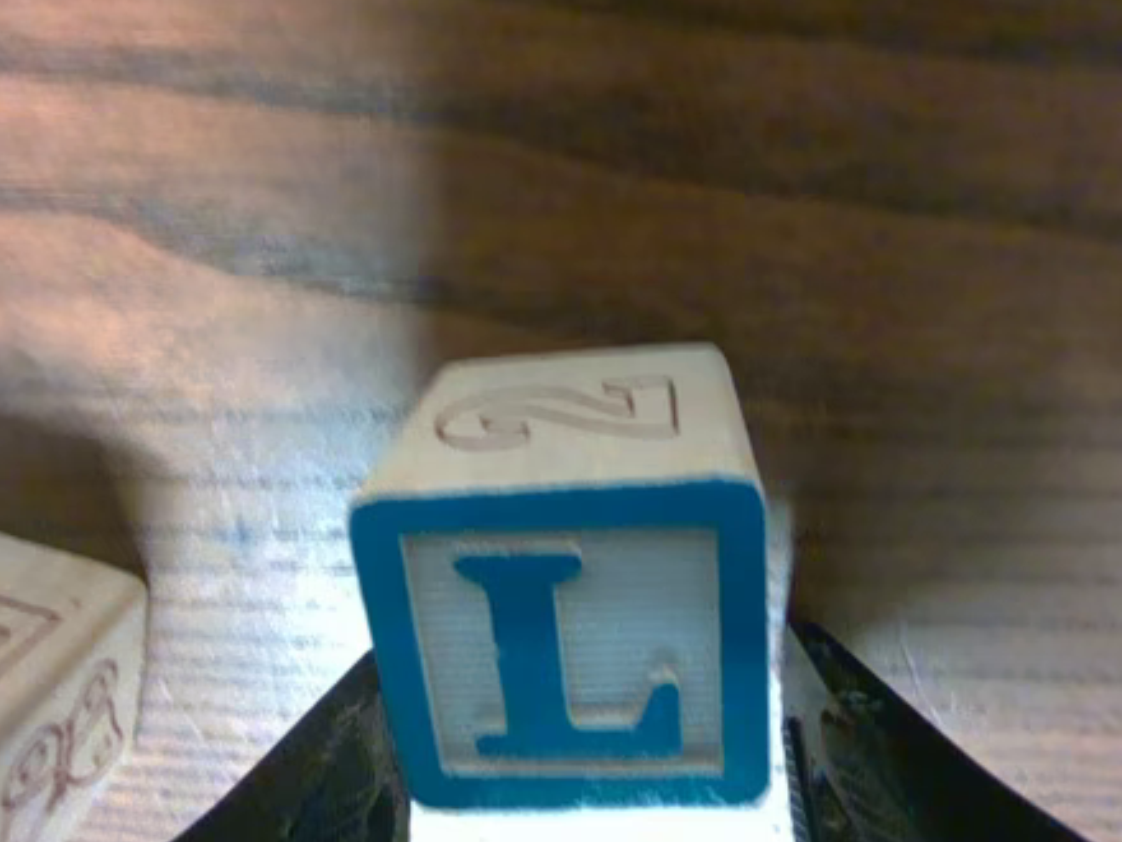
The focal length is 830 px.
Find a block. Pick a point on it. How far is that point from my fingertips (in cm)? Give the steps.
Where the fingertips would meet: at (571, 708), depth ≈ 9.5 cm
Block: at (557, 519), depth ≈ 5.8 cm
Forward = object depth - fingertip depth = 5.8 - 9.5 = -3.7 cm
Right of the fingertips ≈ -0.1 cm
Down from the fingertips ≈ -2.7 cm
Total distance = sqrt(forward^2 + right^2 + down^2) = sqrt((-3.7)^2 + (-0.1)^2 + (-2.7)^2) = 4.6 cm
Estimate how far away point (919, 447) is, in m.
0.09
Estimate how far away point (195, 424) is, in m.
0.09
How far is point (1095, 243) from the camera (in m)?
0.08
